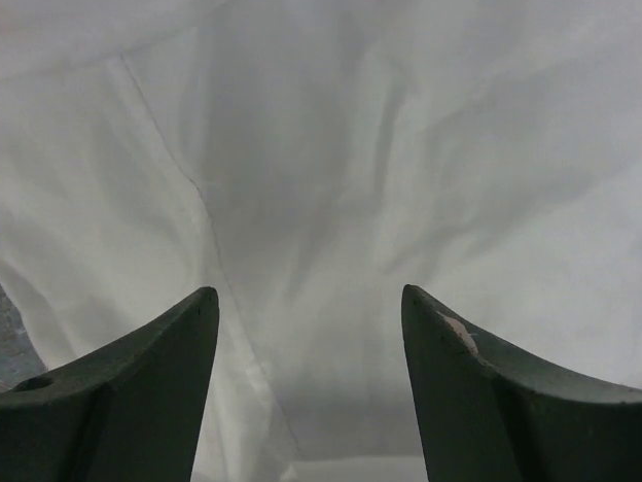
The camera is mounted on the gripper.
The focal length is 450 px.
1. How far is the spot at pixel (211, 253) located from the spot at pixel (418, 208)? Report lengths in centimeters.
about 8.3 centimeters
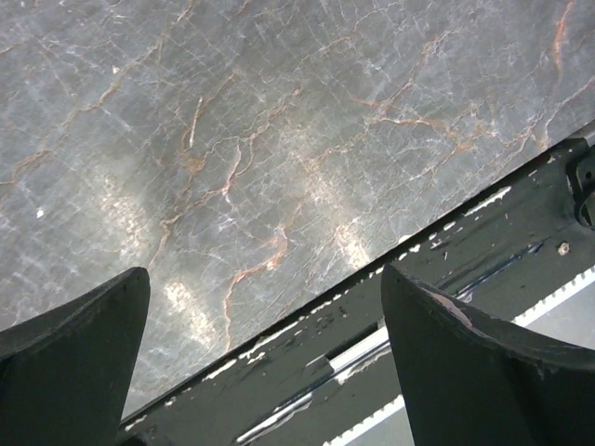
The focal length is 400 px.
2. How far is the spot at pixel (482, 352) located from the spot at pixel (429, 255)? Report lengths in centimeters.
about 26.4 centimeters
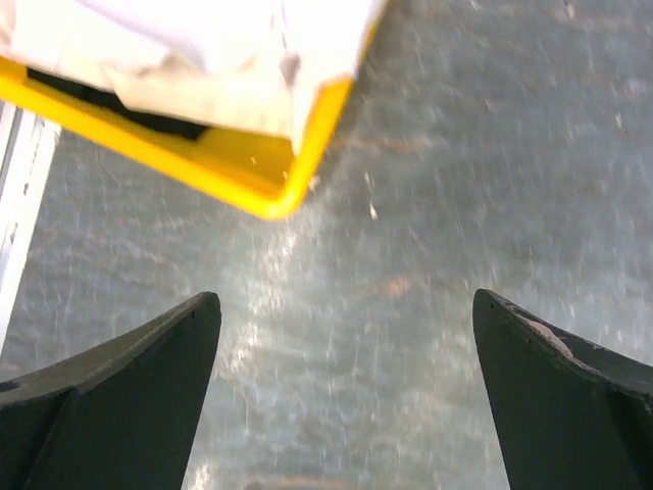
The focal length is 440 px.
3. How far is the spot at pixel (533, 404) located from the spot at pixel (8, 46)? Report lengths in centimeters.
about 34.0 centimeters
